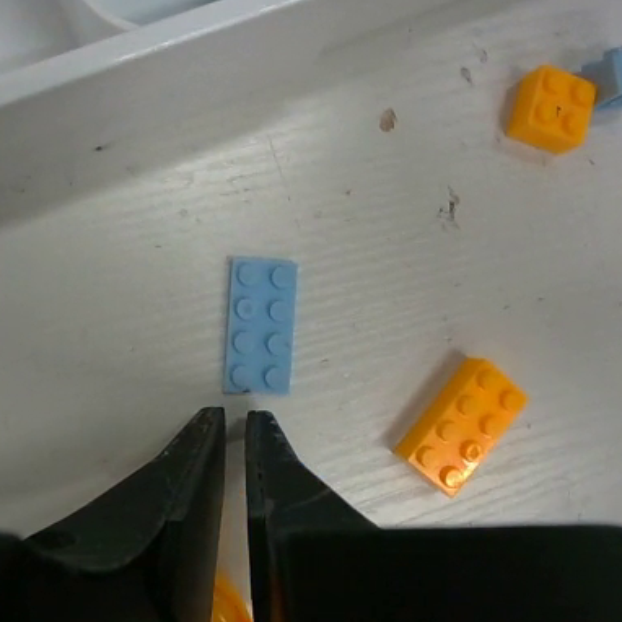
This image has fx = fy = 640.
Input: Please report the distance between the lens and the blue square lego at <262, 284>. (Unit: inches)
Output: approx. 6.0 inches
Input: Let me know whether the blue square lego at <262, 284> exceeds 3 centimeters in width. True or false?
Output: false
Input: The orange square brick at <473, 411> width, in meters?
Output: approx. 0.018 meters
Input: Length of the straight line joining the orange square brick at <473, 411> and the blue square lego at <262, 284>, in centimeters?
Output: approx. 6.0 centimeters
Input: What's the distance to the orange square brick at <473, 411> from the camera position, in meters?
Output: approx. 0.155 meters
